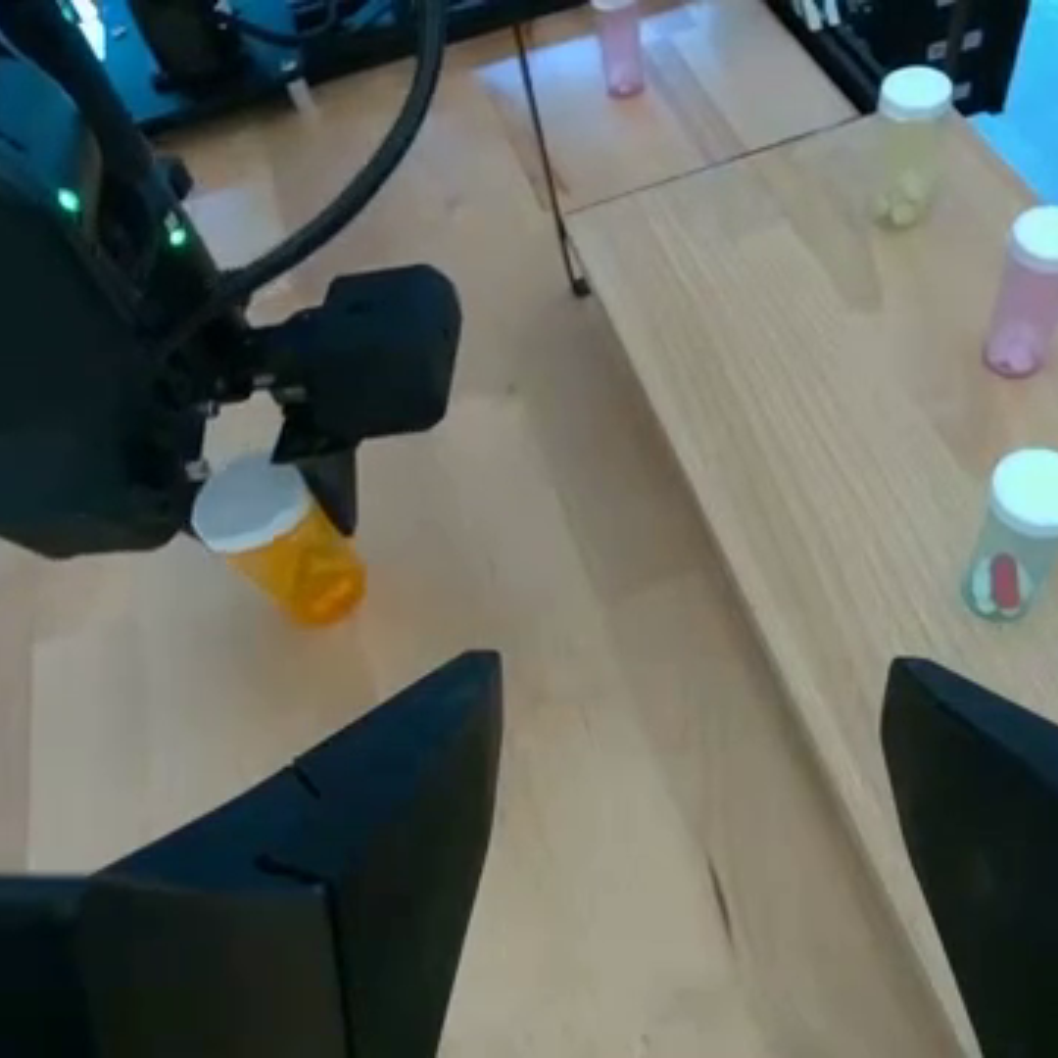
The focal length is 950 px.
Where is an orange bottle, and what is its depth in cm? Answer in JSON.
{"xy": [260, 524], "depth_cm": 33.5}
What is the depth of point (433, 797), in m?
0.080
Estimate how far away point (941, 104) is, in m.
0.363
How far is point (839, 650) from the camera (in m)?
0.315
